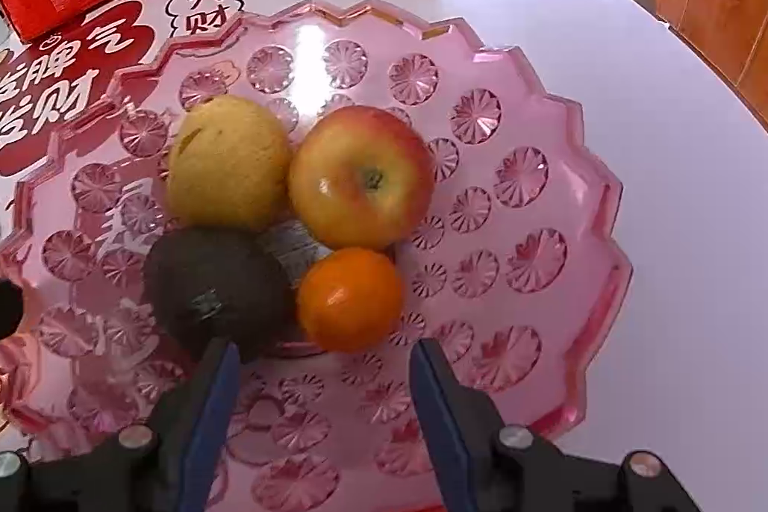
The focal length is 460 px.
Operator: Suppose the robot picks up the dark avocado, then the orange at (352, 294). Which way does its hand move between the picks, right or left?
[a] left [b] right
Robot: b
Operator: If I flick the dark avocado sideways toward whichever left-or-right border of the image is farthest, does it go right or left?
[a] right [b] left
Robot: a
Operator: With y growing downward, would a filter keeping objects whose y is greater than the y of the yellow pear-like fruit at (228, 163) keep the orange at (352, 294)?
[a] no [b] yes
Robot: b
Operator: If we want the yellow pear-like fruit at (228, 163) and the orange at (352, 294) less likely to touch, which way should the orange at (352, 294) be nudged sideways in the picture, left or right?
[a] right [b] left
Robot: a
